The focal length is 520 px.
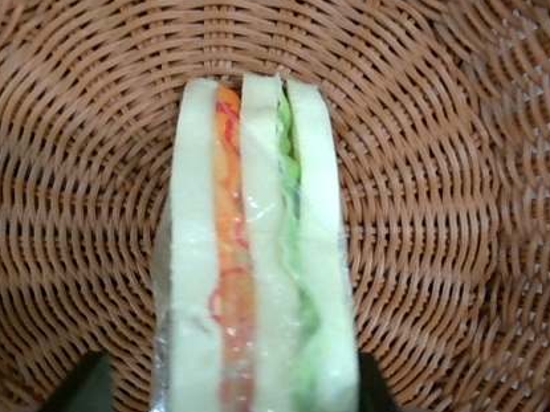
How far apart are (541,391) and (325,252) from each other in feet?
0.338

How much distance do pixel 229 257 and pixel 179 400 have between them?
0.040 m

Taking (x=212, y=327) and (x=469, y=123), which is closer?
(x=212, y=327)

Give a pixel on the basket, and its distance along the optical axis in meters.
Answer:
(481,145), 0.198 meters

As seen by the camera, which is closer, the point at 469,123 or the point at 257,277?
the point at 257,277

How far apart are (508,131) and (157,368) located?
0.485 feet

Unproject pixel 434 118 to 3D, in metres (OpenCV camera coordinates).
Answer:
(0.061, -0.033, 0.196)

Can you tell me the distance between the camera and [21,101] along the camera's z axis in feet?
0.639

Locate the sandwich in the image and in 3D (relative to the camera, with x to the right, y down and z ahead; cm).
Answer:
[255,331], at (-0.5, 3.4, 13.8)

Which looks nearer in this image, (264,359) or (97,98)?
(264,359)

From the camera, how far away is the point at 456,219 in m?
0.202

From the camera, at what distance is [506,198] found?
0.199 meters

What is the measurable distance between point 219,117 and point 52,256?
0.315ft

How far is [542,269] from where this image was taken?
0.624 ft

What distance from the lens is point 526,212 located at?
7.58 inches

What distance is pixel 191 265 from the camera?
0.141 metres

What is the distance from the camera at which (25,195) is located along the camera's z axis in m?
0.202

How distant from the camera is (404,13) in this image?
18.9cm

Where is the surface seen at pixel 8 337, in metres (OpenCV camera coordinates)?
(-0.111, 0.054, 0.211)
